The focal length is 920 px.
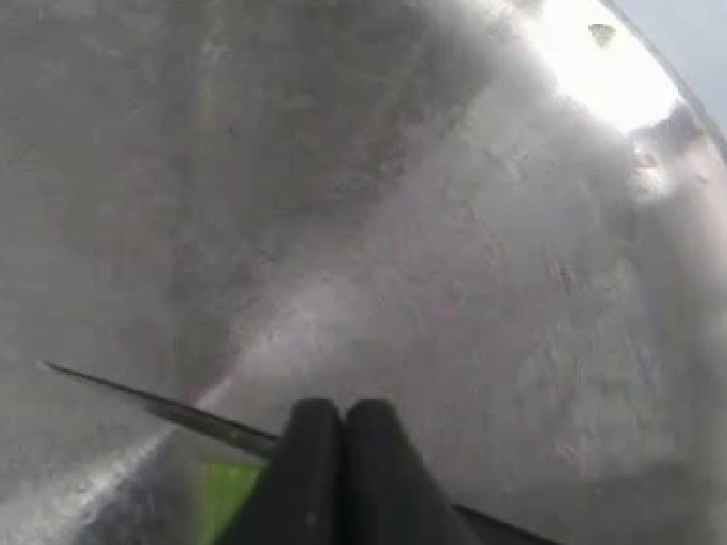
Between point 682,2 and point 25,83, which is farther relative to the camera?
point 682,2

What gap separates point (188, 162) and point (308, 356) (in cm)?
4.8

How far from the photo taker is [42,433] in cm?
16.9

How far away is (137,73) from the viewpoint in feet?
0.64

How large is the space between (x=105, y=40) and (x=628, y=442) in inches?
5.46

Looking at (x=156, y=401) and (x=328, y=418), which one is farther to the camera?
(x=156, y=401)

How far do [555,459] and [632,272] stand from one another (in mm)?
46

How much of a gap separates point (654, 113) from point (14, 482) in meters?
0.16

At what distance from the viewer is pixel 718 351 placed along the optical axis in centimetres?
20.1

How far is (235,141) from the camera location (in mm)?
195

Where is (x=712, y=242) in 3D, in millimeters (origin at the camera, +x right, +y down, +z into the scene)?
(77, -7, 207)

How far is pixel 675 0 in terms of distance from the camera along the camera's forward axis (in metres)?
0.24

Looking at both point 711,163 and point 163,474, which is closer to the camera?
point 163,474

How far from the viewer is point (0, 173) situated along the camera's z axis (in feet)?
0.60

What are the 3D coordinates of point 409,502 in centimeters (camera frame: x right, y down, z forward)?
(0.4, 2.2, 9.0)

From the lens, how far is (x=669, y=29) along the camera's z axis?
0.24 metres

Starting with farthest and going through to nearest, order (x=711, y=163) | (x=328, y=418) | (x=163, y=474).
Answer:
(x=711, y=163) > (x=163, y=474) > (x=328, y=418)

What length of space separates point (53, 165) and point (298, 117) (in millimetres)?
53

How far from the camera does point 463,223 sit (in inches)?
7.93

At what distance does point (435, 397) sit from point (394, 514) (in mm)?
100

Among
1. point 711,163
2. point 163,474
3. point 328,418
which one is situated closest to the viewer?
point 328,418

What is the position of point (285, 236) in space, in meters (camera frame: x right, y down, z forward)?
(-0.016, -0.007, 0.191)

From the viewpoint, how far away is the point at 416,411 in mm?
186
